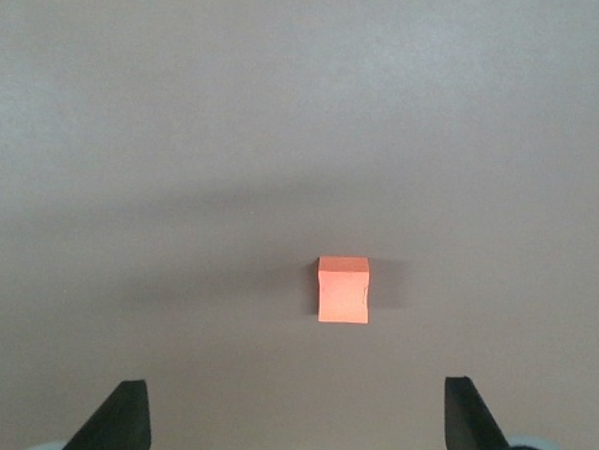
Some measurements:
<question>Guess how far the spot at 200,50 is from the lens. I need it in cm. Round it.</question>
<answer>60</answer>
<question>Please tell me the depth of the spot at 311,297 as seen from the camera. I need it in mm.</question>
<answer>664</answer>
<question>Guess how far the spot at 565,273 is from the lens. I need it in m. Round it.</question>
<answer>0.63</answer>
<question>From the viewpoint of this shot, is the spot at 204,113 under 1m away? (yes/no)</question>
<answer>Yes.</answer>
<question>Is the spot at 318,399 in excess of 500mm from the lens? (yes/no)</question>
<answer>Yes.</answer>
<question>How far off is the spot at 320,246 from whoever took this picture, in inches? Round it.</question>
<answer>25</answer>
